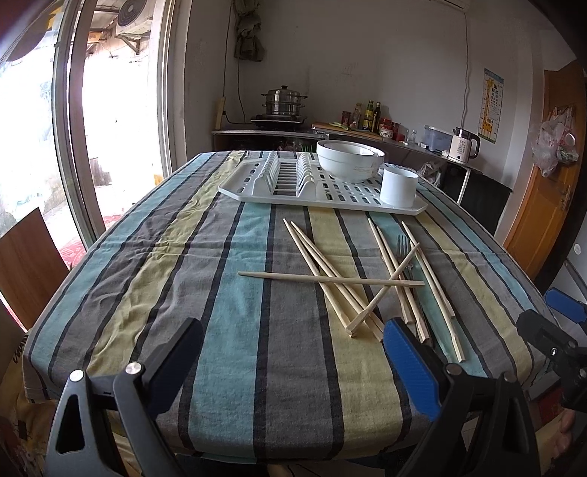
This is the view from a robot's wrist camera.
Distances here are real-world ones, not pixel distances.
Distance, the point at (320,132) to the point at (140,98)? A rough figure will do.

177 cm

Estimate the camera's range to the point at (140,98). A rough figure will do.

154 cm

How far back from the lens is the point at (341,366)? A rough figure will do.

15 cm

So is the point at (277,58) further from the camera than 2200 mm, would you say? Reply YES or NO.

NO

